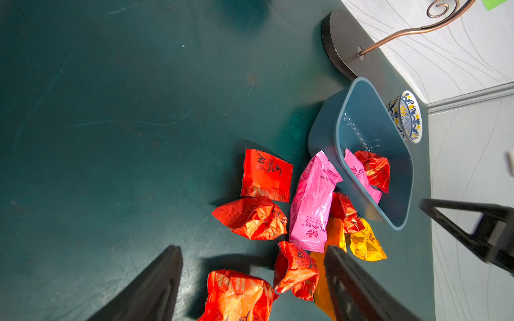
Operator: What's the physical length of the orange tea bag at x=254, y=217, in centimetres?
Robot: approximately 7.6 centimetres
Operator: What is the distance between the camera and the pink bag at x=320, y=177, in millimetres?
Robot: approximately 239 millimetres
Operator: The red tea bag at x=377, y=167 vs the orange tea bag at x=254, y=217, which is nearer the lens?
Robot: the orange tea bag
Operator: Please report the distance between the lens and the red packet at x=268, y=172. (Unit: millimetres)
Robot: approximately 233 millimetres
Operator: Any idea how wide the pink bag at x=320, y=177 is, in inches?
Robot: approximately 1.9 inches
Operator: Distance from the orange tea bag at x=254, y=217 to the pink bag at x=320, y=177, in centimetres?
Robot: approximately 10.8 centimetres
